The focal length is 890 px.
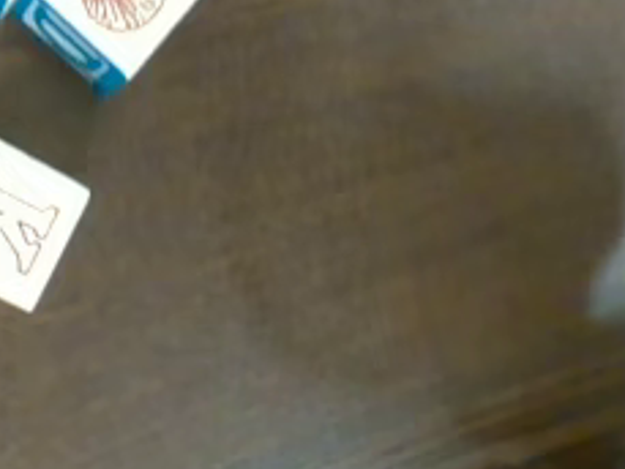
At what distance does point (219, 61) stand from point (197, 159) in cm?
2.7

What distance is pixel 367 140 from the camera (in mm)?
265

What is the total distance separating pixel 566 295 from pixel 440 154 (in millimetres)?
65

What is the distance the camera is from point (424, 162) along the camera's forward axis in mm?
273

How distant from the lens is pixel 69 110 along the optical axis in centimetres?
22.7

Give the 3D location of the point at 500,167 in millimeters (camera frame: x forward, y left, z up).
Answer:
(285, -56, 20)

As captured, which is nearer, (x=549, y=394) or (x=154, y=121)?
(x=154, y=121)

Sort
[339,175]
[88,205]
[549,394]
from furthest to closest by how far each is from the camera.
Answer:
[549,394]
[339,175]
[88,205]

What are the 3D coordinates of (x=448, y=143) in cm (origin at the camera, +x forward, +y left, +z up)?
(27.7, -4.0, 2.6)

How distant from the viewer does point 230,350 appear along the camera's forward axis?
0.247 m

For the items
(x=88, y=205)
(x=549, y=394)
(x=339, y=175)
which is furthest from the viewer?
(x=549, y=394)

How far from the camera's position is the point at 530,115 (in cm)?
28.9

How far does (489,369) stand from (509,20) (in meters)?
0.107

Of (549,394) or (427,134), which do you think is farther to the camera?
(549,394)

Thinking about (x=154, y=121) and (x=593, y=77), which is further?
(x=593, y=77)

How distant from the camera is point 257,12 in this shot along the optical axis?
0.250m

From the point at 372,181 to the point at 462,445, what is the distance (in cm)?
8.8

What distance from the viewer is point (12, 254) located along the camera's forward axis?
192 millimetres

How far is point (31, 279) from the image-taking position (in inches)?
7.64

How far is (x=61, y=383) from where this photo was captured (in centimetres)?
22.6

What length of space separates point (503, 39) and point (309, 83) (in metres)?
0.066

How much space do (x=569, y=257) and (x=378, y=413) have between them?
0.082m

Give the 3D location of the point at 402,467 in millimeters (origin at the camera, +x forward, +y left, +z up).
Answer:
(271, -27, -72)
